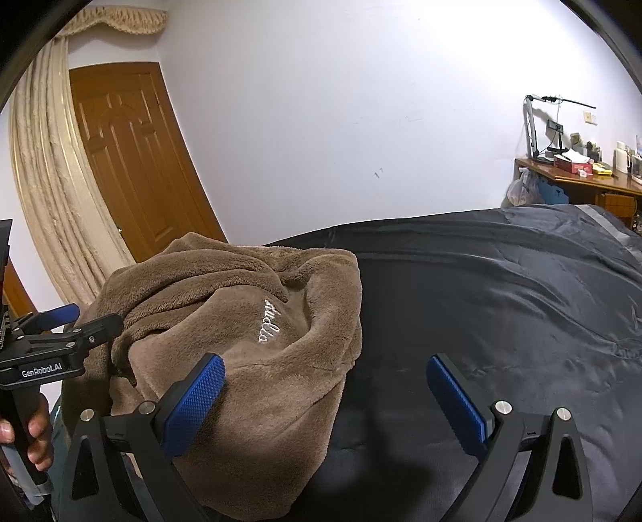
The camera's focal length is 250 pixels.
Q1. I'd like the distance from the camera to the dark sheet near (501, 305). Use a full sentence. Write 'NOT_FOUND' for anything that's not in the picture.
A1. The range from the camera to the dark sheet near (501, 305) is 19.7 centimeters.

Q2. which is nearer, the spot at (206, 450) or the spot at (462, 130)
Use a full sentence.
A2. Of the two, the spot at (206, 450) and the spot at (462, 130), the one nearest the camera is the spot at (206, 450).

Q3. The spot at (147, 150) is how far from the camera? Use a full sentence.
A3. The spot at (147, 150) lies at roughly 116.1 centimeters from the camera.

